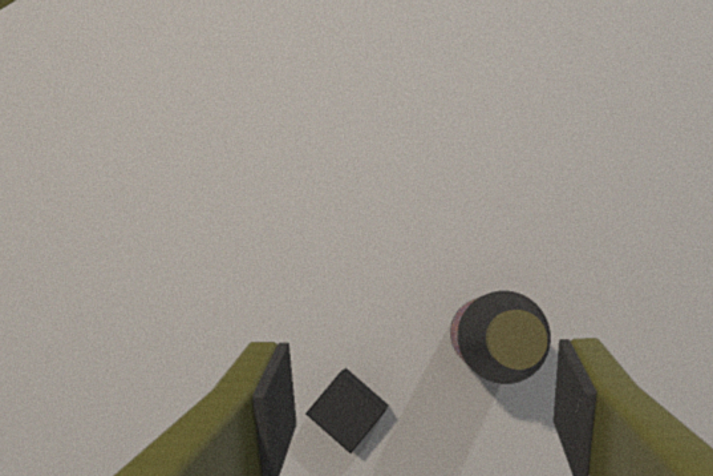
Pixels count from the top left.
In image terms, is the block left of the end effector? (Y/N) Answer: Y
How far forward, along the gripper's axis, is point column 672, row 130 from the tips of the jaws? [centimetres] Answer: approx. 35.2 centimeters
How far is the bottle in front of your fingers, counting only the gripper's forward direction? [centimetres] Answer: approx. 14.6 centimeters
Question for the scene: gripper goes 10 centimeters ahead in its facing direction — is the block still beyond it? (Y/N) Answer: Y
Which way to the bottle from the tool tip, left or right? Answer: right
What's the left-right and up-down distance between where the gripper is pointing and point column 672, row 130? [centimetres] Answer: right: 20.5 centimeters, up: 1.2 centimeters
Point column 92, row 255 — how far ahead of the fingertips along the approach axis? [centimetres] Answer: approx. 30.7 centimeters
